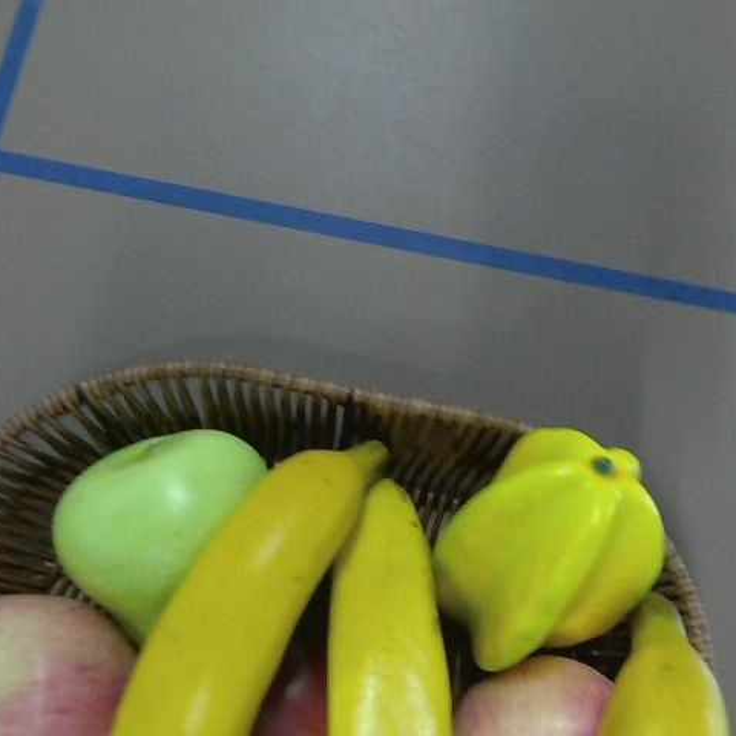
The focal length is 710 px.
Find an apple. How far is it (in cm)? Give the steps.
Location: (135, 517)
Endpoints: (84, 591), (203, 428)
Apparent span = √((203 - 84)² + (591 - 428)²) = 202 px
Actual span ≈ 6.7 cm
Depth = focal length · actual span / apparent span = 710 · 6.7 / 202 = 23.5 cm
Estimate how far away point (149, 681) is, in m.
0.198
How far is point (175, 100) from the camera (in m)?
0.325
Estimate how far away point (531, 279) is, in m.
0.325
